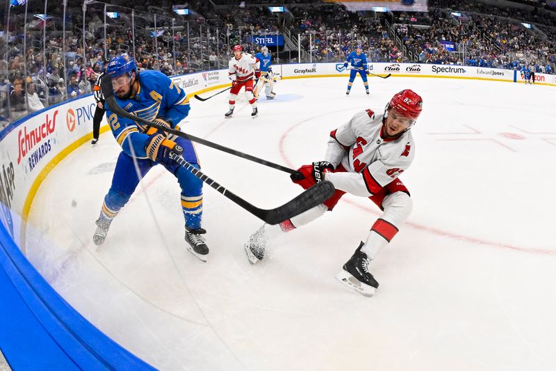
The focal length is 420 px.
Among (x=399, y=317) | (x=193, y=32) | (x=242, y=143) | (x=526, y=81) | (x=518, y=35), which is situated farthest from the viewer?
(x=518, y=35)

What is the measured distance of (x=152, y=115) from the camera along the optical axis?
2.55 meters

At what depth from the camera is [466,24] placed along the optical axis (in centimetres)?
2378

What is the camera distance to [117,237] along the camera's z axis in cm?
280

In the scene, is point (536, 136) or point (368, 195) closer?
point (368, 195)

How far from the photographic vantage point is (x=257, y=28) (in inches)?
807

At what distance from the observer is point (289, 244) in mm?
2758

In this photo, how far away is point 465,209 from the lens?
337 centimetres

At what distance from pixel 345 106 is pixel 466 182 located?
5161mm

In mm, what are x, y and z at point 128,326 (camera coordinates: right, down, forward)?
(-668, 630, 1860)

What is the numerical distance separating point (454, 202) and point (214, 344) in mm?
2560

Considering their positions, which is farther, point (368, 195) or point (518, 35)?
point (518, 35)

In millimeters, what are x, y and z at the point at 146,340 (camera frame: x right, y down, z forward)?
(-564, 661, 1786)

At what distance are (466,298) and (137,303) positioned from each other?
1695 mm

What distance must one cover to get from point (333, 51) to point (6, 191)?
1657 centimetres

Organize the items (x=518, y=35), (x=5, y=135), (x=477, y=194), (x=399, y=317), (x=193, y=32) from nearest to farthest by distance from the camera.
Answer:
(x=399, y=317), (x=5, y=135), (x=477, y=194), (x=193, y=32), (x=518, y=35)

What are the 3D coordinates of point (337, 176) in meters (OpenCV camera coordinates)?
(0.31, -0.05, 2.21)

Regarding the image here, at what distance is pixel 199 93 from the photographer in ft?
37.0

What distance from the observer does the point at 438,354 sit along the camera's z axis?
1.77 meters

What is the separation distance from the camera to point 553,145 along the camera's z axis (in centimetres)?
555

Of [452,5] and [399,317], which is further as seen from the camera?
[452,5]

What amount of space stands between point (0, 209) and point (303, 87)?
12.0 m

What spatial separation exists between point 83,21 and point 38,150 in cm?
289
